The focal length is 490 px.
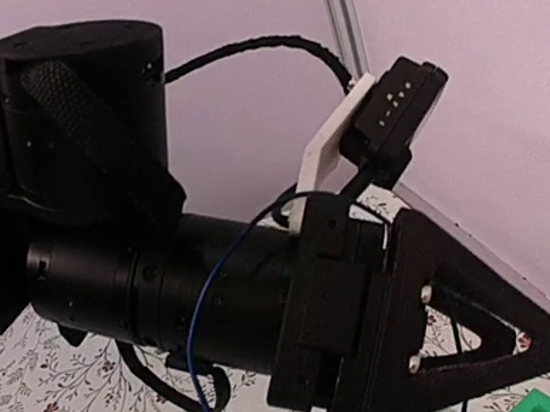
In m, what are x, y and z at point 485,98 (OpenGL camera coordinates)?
(0.199, 0.104, -0.425)

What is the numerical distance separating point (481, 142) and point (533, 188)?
8.1cm

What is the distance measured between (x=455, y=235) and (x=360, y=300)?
17.28 inches

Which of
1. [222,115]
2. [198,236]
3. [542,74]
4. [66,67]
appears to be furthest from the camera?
[222,115]

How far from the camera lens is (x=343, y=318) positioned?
0.440ft

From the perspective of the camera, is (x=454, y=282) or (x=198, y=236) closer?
(x=454, y=282)

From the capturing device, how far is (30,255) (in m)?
0.169

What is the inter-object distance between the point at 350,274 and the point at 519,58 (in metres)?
0.318

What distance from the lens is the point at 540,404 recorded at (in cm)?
21.7

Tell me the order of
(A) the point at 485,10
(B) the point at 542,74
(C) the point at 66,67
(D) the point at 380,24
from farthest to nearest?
(D) the point at 380,24
(A) the point at 485,10
(B) the point at 542,74
(C) the point at 66,67

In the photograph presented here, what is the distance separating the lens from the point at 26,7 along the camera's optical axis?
53.6 centimetres

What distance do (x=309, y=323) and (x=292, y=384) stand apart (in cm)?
1.8

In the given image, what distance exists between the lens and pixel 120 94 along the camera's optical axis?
13.5 cm

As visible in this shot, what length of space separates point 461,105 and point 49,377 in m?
0.524

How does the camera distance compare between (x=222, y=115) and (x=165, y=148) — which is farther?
(x=222, y=115)

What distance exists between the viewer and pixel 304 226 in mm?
140

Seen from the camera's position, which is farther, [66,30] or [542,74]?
[542,74]

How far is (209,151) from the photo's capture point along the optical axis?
67.7cm

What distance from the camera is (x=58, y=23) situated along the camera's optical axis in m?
0.557

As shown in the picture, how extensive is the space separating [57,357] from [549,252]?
525 millimetres

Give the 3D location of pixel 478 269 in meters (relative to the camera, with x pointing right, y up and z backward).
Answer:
(0.065, -0.019, -0.144)

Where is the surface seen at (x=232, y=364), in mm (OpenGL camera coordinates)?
(-15, -57, -168)

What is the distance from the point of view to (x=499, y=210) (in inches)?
18.25
